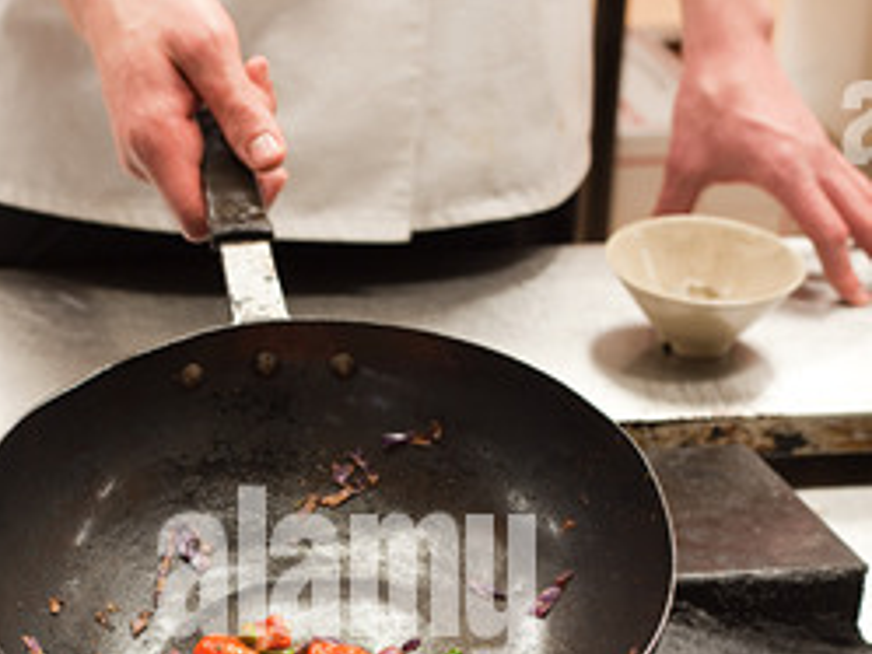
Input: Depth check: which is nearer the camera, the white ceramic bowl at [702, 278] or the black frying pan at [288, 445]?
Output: The black frying pan.
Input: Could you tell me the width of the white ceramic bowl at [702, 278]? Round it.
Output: ~11 cm.
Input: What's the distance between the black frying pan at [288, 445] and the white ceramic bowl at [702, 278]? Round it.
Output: ~40 cm.
